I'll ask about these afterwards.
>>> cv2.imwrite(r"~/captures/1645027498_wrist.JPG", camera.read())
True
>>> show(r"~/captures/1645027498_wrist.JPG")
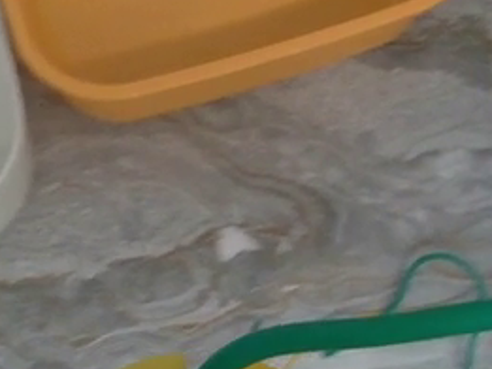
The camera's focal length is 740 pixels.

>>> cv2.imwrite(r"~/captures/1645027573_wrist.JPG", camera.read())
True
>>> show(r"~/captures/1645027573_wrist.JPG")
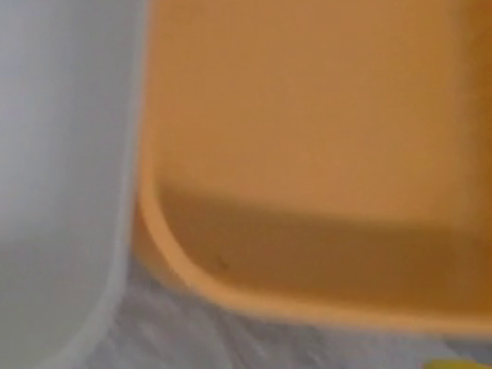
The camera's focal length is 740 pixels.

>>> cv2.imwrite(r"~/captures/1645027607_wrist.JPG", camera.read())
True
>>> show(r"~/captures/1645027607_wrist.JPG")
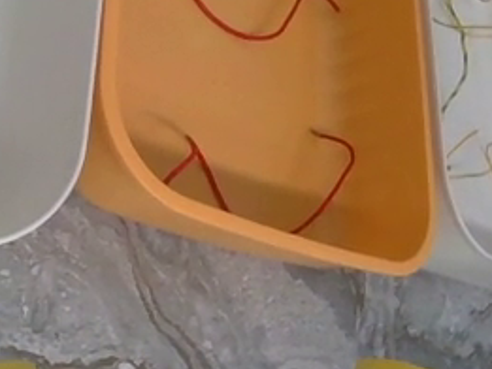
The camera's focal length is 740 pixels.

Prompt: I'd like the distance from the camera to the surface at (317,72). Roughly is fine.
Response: 20 in

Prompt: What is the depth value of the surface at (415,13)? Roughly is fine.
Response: 20 in

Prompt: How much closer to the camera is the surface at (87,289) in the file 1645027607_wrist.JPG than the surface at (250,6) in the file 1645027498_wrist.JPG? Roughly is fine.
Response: 4 in

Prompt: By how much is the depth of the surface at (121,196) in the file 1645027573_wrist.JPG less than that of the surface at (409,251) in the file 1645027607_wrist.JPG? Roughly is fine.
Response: 7 in

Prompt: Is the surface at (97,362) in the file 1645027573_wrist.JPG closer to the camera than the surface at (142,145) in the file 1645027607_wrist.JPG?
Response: yes

